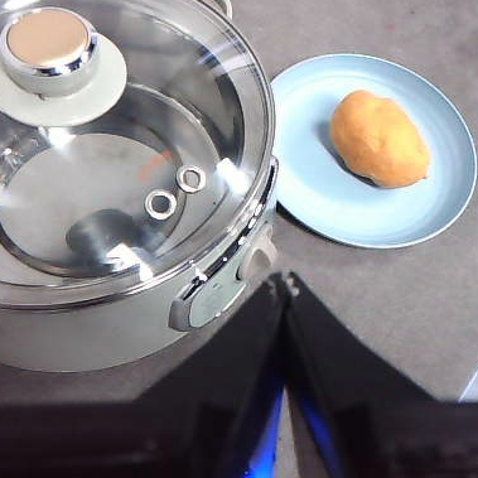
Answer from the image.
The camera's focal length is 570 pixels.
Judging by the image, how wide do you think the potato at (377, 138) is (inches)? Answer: 2.6 in
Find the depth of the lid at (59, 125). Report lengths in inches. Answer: 11.9 in
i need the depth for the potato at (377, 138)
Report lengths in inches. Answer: 18.3 in
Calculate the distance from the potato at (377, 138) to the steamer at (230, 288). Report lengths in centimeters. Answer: 18.3 cm
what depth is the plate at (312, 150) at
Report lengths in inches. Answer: 20.0 in
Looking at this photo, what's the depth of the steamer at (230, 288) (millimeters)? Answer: 360 mm
